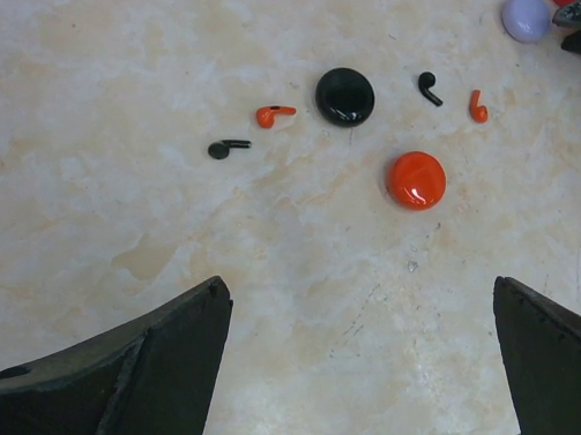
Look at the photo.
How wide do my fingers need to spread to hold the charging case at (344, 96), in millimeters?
Probably around 48 mm.
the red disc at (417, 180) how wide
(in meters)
Roughly 0.050 m.
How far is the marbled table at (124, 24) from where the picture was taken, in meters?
I'd say 0.335 m.
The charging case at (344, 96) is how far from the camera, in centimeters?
Looks like 35.8 cm.
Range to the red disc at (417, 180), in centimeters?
Depth: 36.4 cm.
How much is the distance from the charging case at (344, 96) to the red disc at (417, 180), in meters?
I get 0.089 m.
